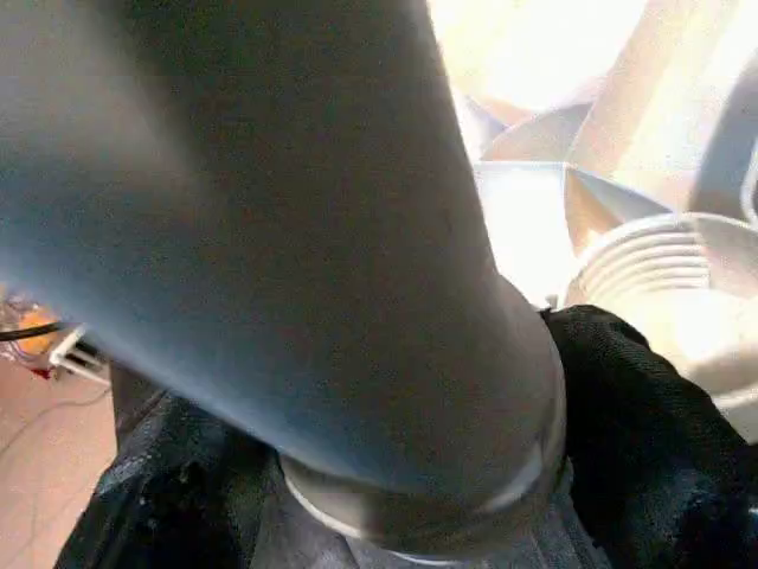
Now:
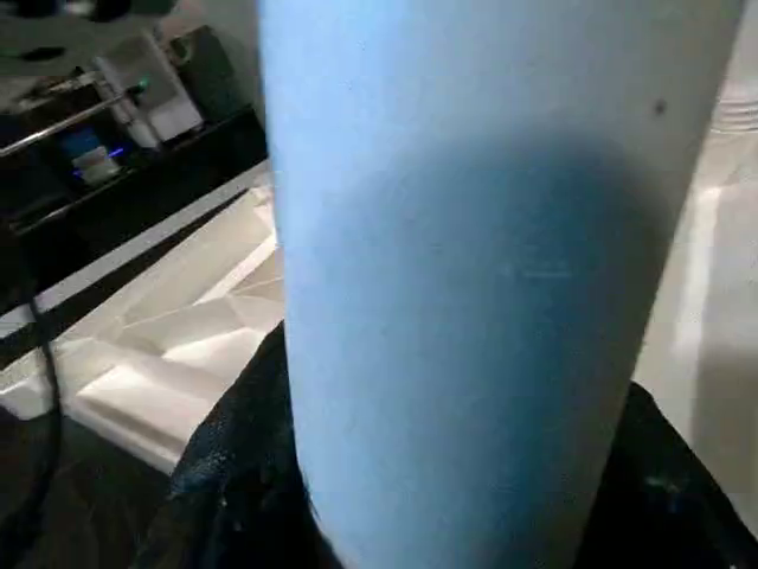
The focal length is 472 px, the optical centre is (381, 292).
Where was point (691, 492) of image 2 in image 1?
on the gripper
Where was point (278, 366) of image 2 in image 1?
on the gripper
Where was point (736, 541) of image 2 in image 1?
on the gripper
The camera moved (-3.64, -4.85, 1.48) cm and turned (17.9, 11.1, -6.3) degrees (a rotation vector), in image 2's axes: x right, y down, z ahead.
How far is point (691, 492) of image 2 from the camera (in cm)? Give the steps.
Same point in image 1: it moves with the camera, so can't triangulate
Estimated depth ≈ 6.2 cm
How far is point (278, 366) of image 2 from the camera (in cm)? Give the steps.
Same point in image 1: it moves with the camera, so can't triangulate
Estimated depth ≈ 7.8 cm
